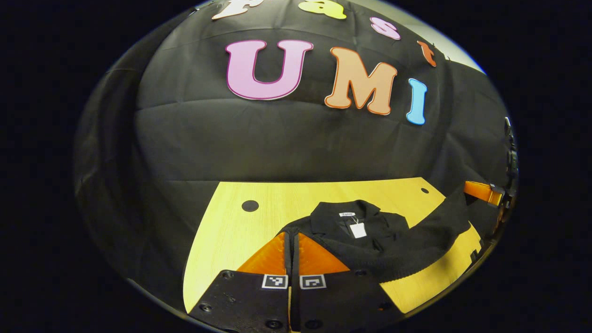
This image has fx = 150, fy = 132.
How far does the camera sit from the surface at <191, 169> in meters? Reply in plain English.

The depth is 0.525m.

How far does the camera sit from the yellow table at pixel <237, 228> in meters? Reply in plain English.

The depth is 0.327m.

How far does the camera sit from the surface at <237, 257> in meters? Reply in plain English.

The depth is 0.248m.

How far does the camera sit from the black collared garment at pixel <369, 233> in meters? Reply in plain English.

The depth is 0.318m.

